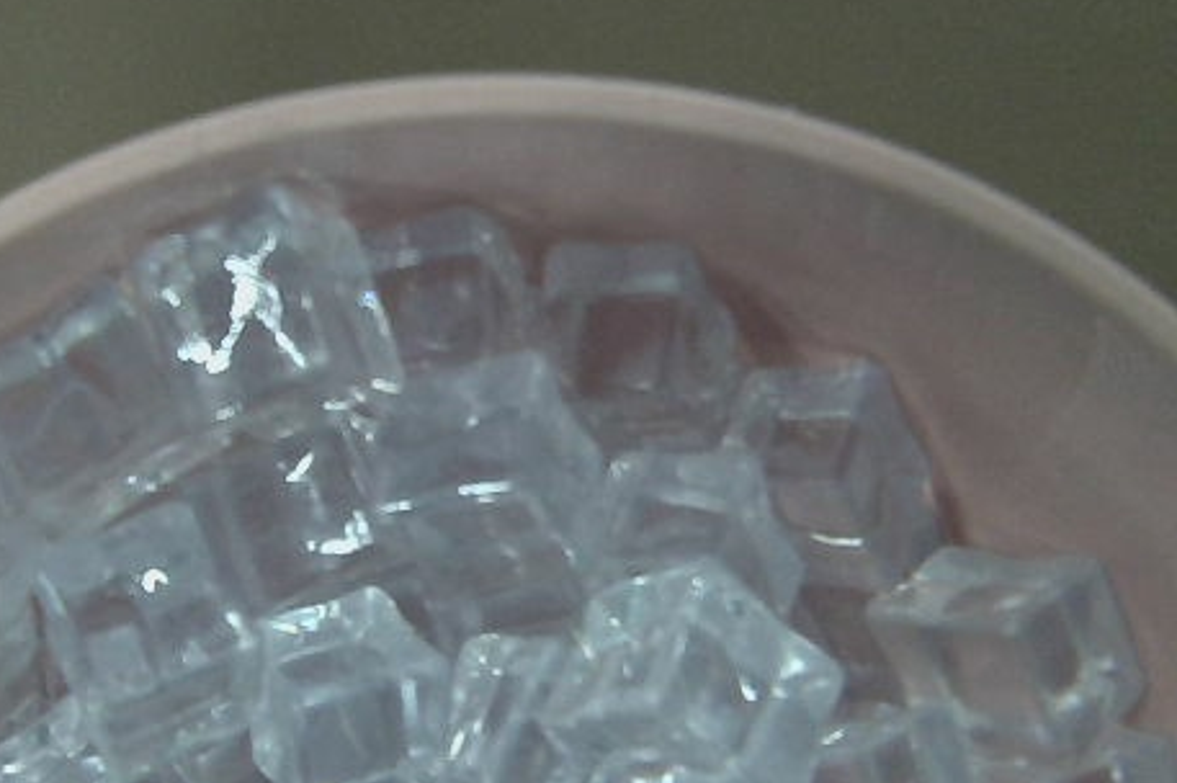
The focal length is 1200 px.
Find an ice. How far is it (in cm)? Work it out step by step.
Position in the image: (1013, 642)
Edge pixels: (960, 549), (1070, 753)
Size in pixels = sqrt((1070 - 960)^2 + (753 - 549)^2) = 232 px
Physical size ≈ 2.9 cm
Depth = focal length * physical size / size in pixels = 1200 * 2.9 / 232 = 15.0 cm
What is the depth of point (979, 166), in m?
0.199
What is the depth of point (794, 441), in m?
0.154
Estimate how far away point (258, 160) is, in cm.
11.7
